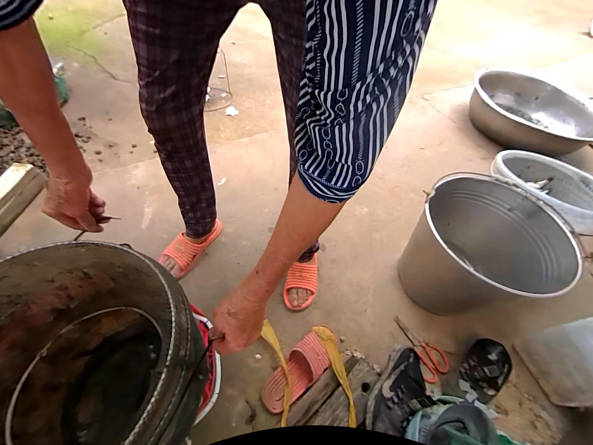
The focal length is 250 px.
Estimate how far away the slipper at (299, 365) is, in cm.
59.2
